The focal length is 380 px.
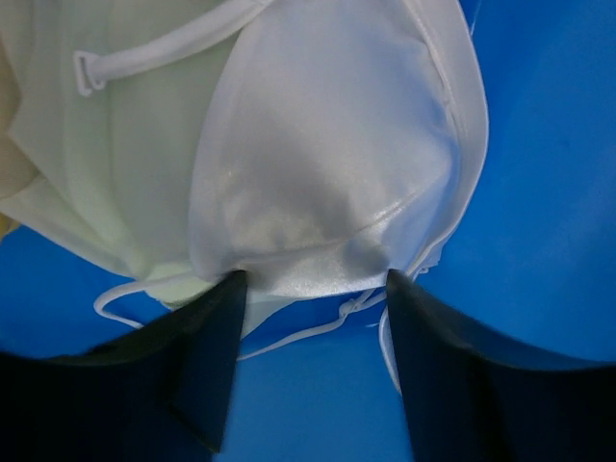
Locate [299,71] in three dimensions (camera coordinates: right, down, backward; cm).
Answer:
(-0.4, -4.8, -11.2)

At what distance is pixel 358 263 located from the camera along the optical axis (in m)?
0.13

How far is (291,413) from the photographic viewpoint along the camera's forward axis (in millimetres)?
220

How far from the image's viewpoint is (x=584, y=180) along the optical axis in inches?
7.78

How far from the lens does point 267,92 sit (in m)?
0.11

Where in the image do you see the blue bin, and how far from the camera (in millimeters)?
(539, 241), 218 millimeters

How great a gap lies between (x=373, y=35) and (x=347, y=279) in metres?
0.08

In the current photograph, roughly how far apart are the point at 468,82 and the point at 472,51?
0.01 metres

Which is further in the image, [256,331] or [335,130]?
[256,331]

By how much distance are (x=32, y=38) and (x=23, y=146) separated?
32 millimetres

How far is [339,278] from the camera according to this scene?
0.14m

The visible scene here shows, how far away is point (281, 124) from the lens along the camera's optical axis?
11.2 cm

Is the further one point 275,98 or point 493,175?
point 493,175

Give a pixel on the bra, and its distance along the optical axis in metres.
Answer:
[327, 164], 0.115 metres

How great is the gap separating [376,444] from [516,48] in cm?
20.6

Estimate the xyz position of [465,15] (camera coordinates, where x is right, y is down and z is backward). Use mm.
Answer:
(60, -85, -146)

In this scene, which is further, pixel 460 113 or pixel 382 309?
pixel 460 113

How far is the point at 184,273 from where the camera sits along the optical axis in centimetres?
14.8

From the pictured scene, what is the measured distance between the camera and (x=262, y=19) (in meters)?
0.11
